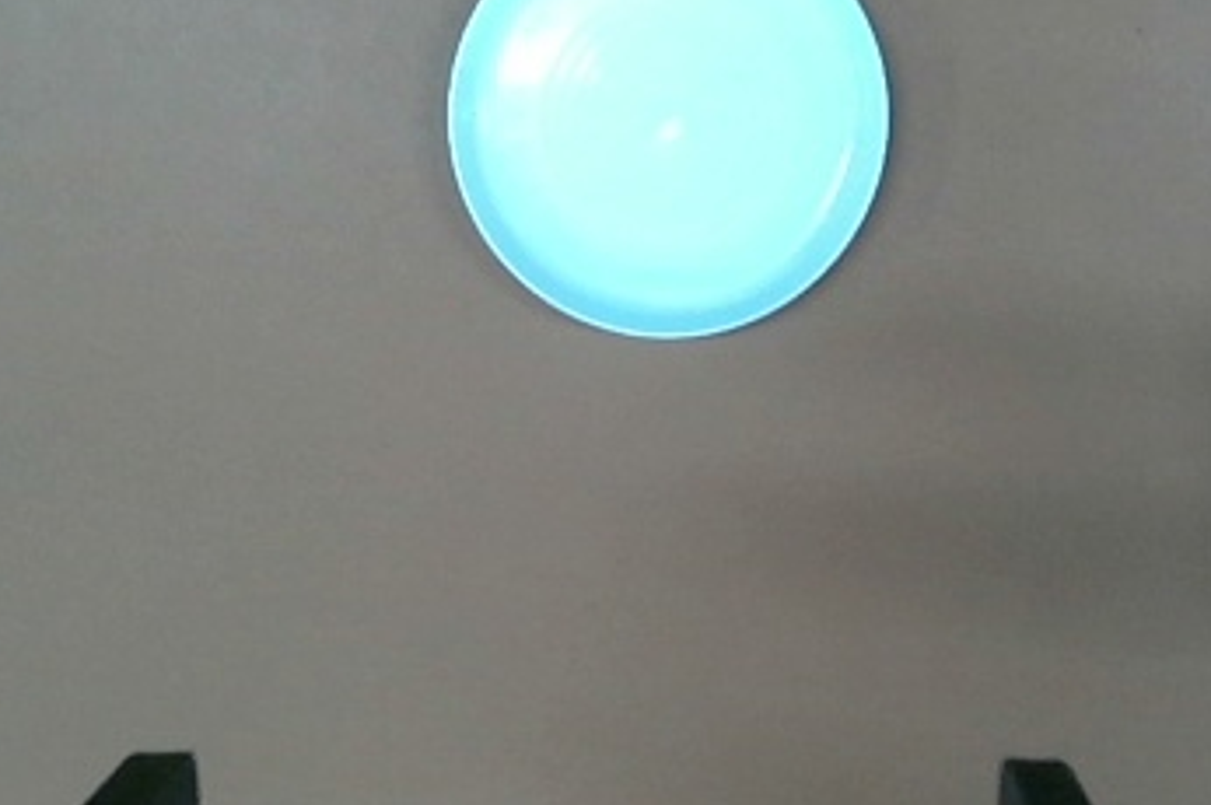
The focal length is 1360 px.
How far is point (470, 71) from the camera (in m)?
0.57
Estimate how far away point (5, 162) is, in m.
0.60
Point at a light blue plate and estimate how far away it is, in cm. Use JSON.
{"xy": [666, 99], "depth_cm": 58.3}
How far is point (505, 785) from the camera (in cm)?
62.8
